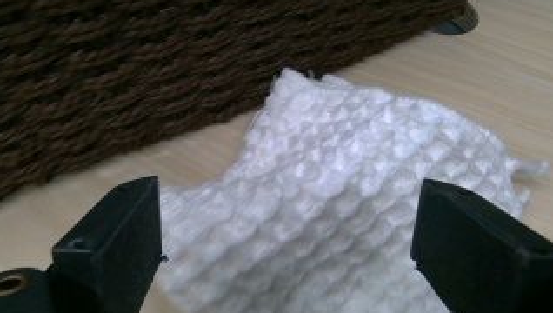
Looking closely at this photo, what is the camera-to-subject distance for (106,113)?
0.18 meters

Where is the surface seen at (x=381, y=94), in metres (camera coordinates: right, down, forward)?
(0.056, -0.033, 0.208)

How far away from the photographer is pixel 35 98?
0.15 metres

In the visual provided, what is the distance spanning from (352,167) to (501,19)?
0.618 ft

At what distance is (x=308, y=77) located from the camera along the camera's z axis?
230 mm

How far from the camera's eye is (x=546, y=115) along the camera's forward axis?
0.756 ft

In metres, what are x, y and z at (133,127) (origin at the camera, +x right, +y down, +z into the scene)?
(-0.073, -0.015, 0.188)

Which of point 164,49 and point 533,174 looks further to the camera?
point 533,174

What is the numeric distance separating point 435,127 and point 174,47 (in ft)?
0.44

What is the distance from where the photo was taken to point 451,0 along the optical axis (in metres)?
0.26

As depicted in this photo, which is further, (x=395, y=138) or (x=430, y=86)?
(x=430, y=86)

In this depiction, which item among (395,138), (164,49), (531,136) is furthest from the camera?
(531,136)

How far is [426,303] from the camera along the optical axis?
0.540 feet

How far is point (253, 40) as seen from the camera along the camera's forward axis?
192mm

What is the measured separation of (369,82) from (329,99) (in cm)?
4.6

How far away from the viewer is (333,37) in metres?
0.22

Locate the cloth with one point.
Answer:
(352,225)

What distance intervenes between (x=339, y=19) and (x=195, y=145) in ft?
0.35
